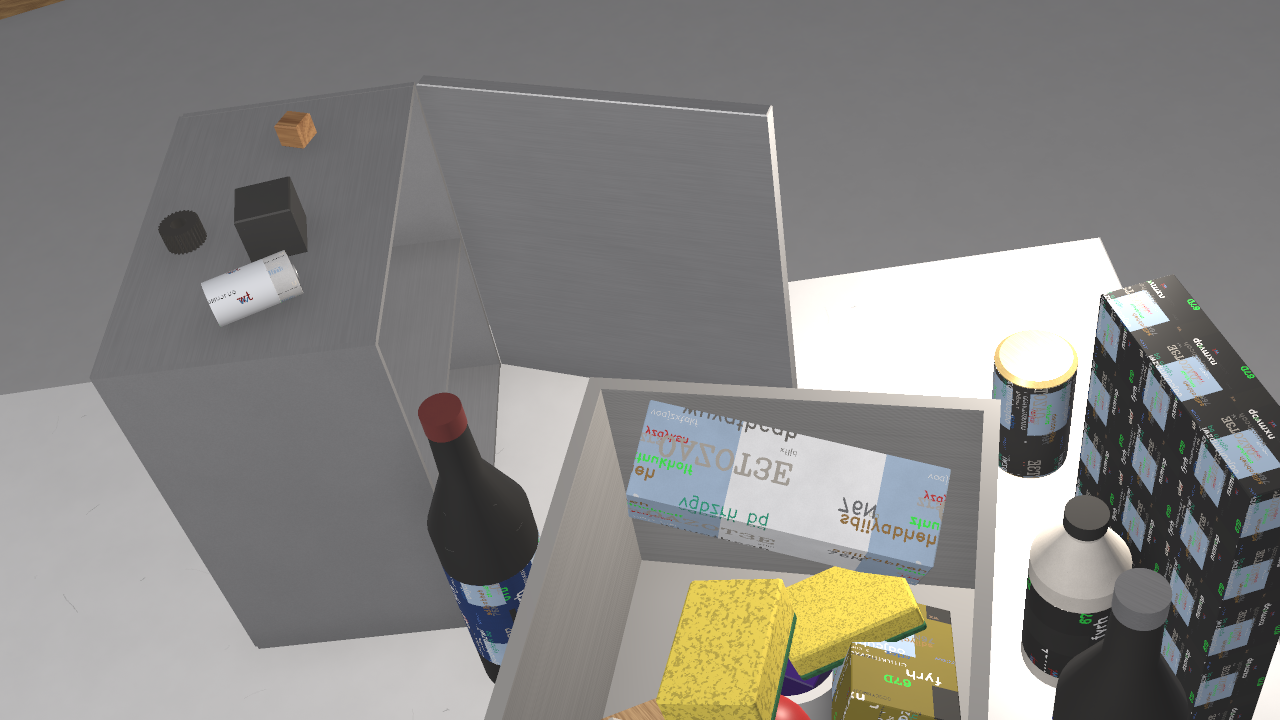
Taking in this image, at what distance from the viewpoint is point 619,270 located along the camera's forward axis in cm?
122.8

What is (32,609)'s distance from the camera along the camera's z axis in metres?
1.25

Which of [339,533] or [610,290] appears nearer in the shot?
[339,533]

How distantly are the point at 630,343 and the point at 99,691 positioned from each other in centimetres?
55.0

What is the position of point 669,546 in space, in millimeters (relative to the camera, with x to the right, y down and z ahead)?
(25, 157, 1170)

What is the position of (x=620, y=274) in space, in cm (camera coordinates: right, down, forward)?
(-1.7, -7.6, 123.1)

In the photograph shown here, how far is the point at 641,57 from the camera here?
331.1 cm

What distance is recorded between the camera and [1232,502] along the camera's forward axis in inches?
32.75

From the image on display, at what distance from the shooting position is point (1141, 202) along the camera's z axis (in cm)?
271.7

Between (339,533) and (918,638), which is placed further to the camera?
(339,533)

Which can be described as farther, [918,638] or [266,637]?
[266,637]

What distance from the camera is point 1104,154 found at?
2832 millimetres

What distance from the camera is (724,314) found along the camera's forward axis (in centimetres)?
122.4

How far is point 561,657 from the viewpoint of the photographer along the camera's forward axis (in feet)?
3.20

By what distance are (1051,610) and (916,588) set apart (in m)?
0.16

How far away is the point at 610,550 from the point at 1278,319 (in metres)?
1.80

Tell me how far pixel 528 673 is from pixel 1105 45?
2.60 meters

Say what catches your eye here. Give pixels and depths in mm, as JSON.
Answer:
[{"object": "gear", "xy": [182, 232], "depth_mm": 1022}, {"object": "can", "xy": [1034, 401], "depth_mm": 1124}]
